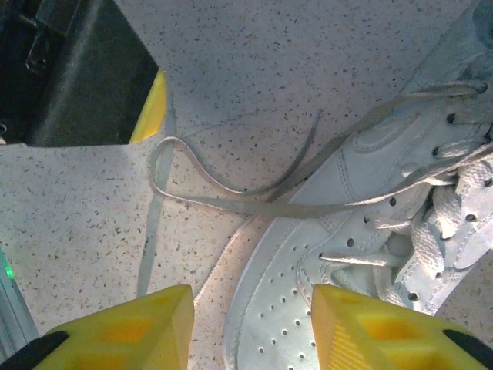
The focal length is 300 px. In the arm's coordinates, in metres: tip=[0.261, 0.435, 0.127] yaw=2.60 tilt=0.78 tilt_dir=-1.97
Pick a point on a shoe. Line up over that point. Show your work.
Shoe: at (308, 254)
Where the gripper would land: (268, 294)
Error right in the image ≈ 0.021 m
Error up in the image ≈ 0.018 m
Image right, in the arm's axes = (cos(yaw), sin(yaw)) = (cos(2.60), sin(2.60)) = (-0.857, 0.516)
Image up, in the arm's axes = (-sin(yaw), cos(yaw)) = (-0.516, -0.857)
Move = error right × image right + error up × image up = 0.021 × (-0.857, 0.516) + 0.018 × (-0.516, -0.857) = (-0.027, -0.005) m
New position = tip + move = (0.261, 0.435) + (-0.027, -0.005) = (0.234, 0.430) m
Distance to move = √((-0.027)² + (-0.005)²) = 0.027 m
Already lined up (within 0.02 m)? 0.027 ≥ 0.02, so no
